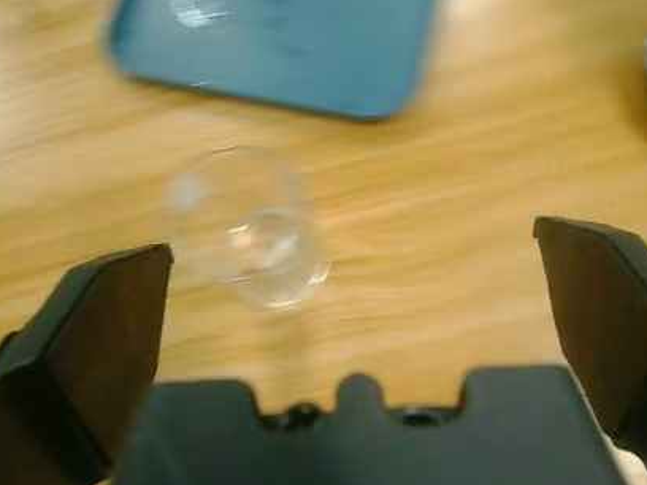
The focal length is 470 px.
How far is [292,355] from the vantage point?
0.963 ft

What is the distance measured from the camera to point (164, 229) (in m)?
0.33

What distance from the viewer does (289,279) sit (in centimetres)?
30.8

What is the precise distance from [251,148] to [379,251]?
4.67 inches

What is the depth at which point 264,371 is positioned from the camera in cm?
29.3

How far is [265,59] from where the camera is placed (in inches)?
14.19

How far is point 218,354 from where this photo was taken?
301 millimetres

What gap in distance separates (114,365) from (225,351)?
215mm

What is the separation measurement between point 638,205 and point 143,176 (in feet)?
1.09

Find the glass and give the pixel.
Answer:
(249,232)

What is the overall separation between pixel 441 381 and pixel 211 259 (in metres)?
0.17

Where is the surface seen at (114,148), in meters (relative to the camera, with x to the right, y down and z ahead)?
(-0.151, -0.068, 0.357)

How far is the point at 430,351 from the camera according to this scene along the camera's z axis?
0.28 m

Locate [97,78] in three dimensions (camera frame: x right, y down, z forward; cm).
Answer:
(-17.1, -12.4, 37.8)

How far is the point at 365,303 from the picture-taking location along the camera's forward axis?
0.30 meters

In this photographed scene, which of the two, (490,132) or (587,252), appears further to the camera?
(490,132)

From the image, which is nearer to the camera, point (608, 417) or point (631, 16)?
point (608, 417)

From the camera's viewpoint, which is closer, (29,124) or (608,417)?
(608,417)
